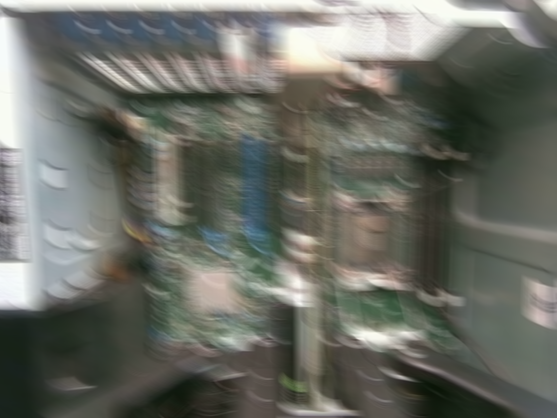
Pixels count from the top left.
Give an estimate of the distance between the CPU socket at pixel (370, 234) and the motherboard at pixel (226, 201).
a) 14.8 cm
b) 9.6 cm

a)

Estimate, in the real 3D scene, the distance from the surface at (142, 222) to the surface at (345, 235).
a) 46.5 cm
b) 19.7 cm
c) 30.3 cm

b)

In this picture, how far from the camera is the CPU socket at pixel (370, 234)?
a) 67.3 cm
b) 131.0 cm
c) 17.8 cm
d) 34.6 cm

d)

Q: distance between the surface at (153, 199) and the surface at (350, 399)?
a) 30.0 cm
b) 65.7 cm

a)

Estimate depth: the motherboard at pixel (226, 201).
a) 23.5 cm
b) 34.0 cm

b)

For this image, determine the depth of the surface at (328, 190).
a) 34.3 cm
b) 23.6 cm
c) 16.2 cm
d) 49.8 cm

a)

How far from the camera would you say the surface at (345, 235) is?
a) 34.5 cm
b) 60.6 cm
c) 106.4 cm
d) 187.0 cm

a)

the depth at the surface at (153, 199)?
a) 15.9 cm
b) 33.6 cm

b)

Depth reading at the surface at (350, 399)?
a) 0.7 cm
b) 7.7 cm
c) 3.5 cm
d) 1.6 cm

b)

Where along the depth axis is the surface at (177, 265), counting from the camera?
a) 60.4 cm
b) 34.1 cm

b)

